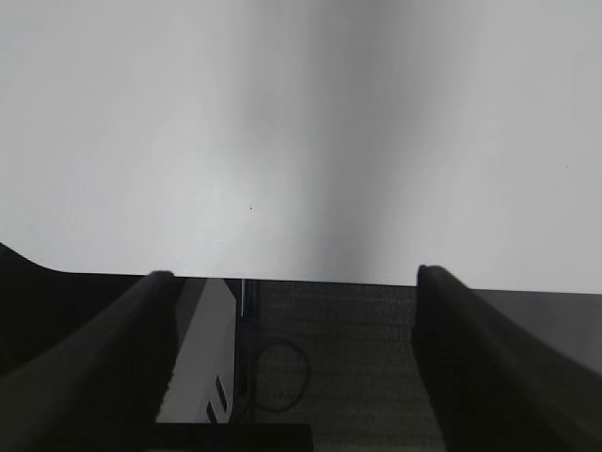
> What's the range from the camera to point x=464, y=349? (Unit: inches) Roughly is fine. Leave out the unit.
4
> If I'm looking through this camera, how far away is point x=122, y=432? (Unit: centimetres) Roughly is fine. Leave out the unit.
9
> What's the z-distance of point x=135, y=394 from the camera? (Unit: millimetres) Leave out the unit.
93
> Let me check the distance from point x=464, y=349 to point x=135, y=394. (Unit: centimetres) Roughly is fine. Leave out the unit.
7
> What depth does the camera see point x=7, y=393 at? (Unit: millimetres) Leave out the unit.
69
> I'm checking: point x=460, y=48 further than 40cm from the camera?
No
